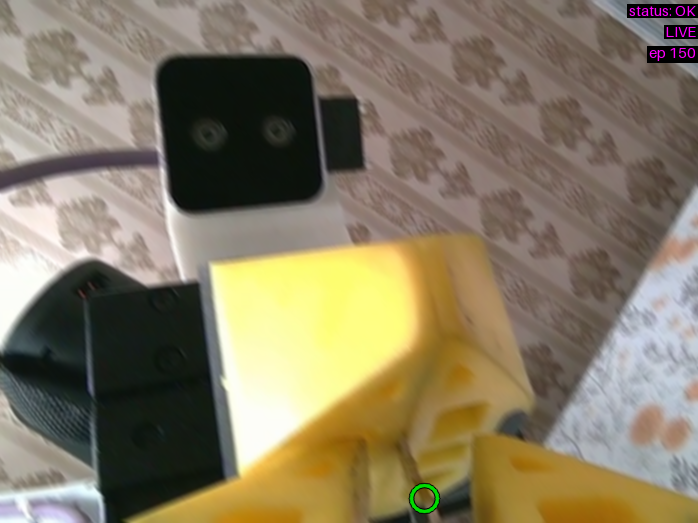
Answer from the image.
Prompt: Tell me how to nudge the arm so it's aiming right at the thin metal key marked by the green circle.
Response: Translate 0.1 centimetres right and 0.5 centimetres down.

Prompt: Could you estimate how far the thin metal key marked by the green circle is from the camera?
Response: About 9.3 centimetres from the camera.

